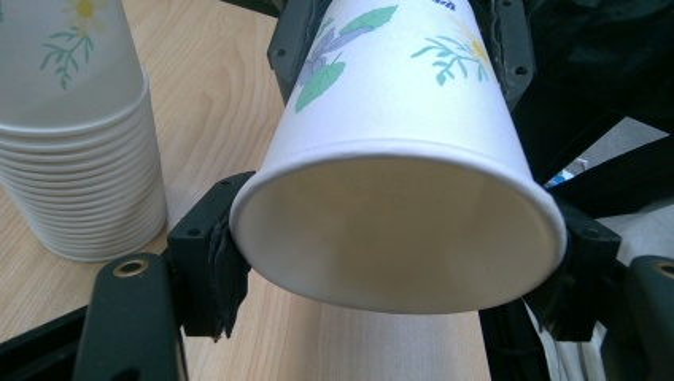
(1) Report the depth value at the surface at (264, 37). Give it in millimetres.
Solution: Roughly 422 mm.
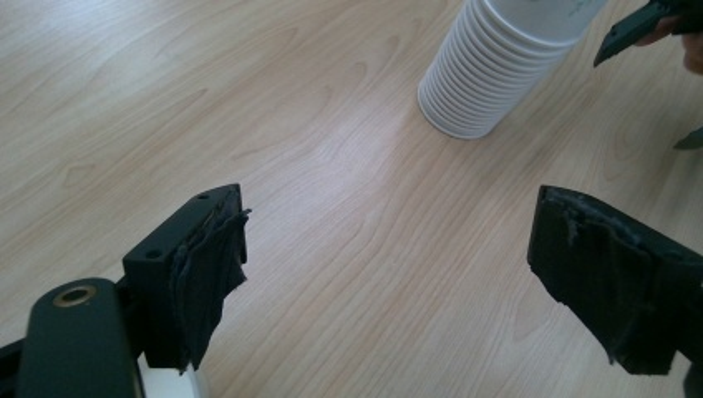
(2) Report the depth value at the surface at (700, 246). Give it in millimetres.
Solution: Roughly 302 mm.
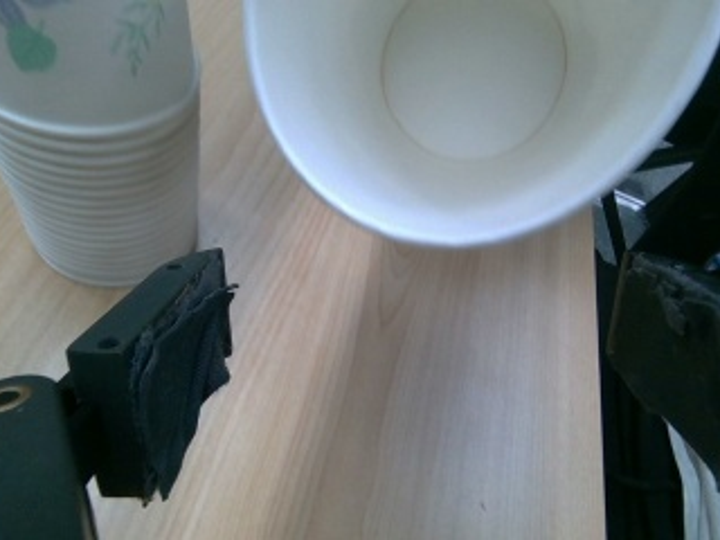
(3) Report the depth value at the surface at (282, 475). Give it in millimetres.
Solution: Roughly 199 mm.
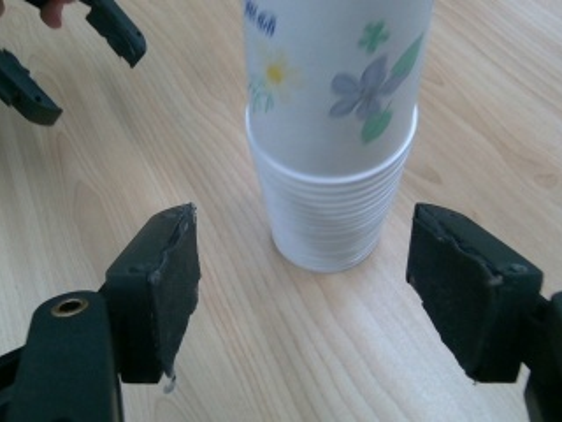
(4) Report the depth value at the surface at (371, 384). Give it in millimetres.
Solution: Roughly 209 mm.
